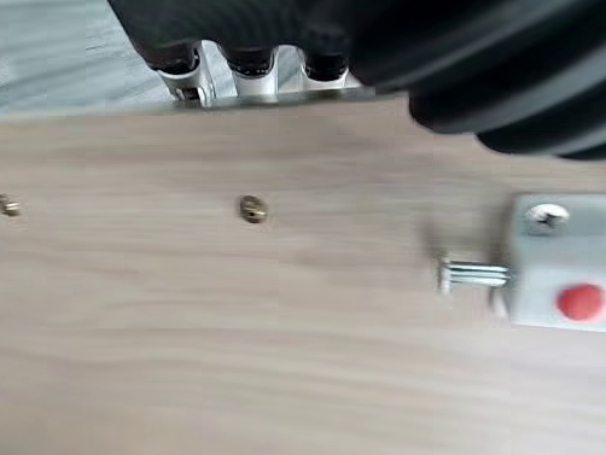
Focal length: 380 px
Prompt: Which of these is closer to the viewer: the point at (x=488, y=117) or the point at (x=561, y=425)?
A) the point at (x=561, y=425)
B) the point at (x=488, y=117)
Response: B) the point at (x=488, y=117)

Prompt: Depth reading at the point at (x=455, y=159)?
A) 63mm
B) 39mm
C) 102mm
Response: C) 102mm

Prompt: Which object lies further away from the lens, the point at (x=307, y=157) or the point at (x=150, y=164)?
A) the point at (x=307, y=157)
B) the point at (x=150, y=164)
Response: B) the point at (x=150, y=164)

